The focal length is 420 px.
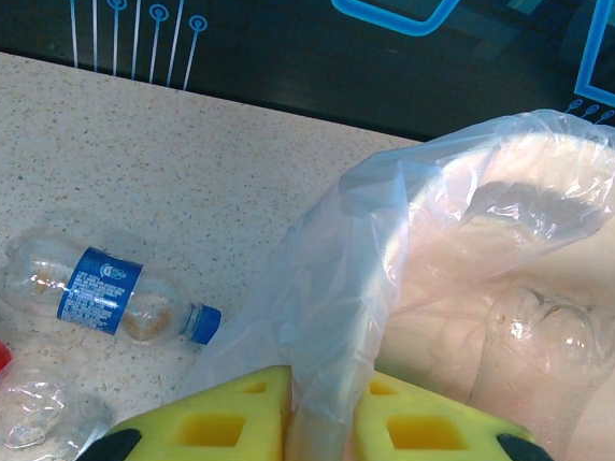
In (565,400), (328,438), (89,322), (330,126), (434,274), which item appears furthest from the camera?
(330,126)

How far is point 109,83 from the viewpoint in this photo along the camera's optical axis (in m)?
0.439

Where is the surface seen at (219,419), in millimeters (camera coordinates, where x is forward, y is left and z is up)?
(69, 15, -32)

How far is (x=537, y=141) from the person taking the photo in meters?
0.144

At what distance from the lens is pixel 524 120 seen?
0.483 ft

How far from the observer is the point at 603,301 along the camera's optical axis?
0.220m

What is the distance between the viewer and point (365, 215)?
10.3 cm

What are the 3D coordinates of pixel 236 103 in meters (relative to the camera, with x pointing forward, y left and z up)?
(0.497, 0.084, 0.150)

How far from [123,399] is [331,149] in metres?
0.356

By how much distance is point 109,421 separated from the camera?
1.009ft

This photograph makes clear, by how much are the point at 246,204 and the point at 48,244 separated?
0.189m

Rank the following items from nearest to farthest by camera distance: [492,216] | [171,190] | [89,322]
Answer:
[492,216] < [89,322] < [171,190]

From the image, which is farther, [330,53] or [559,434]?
[330,53]

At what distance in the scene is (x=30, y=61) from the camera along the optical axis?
0.414 metres

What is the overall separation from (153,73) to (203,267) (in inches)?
8.92

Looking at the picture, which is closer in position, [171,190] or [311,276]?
[311,276]

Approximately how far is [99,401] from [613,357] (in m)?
0.341

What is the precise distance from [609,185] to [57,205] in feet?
1.285

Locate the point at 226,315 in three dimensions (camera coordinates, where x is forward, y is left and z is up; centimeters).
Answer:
(37.9, 7.3, -7.7)

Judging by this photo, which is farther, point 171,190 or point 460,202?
point 171,190

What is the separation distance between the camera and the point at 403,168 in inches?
4.68

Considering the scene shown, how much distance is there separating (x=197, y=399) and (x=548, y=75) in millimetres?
608

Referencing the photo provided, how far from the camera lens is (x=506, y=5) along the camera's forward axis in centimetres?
43.5
